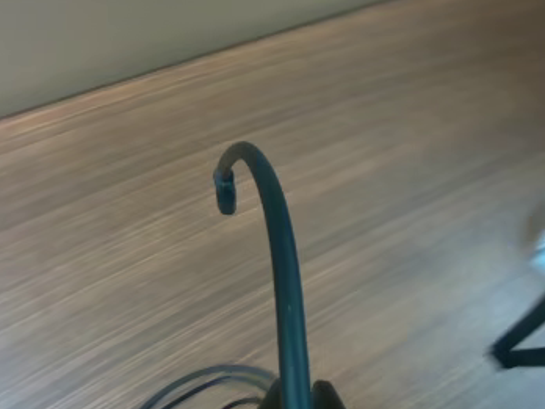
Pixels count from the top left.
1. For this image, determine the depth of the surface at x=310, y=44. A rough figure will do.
Roughly 54 centimetres.
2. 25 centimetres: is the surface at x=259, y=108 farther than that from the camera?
Yes.
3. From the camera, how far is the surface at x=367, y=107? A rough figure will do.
Roughly 52 centimetres.
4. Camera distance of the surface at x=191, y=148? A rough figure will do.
Roughly 47 centimetres.
